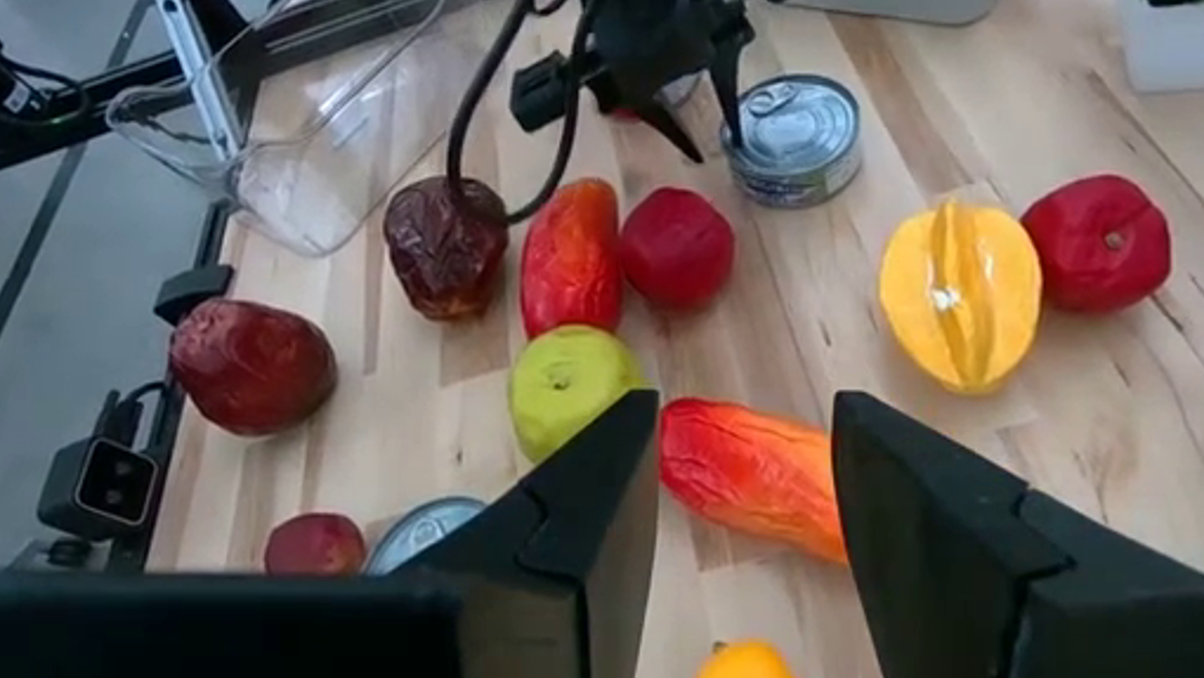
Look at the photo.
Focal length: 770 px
[request] From the camera's view, which of the two is not the leftmost: the red ball-like fruit at pixel (676, 232) or the pepper at pixel (1094, 225)?
[reply] the pepper
[request] When the red ball-like fruit at pixel (676, 232) and the pepper at pixel (1094, 225) are slid together sideways, which edge of the red ball-like fruit at pixel (676, 232) makes contact, right or left?
[reply] right
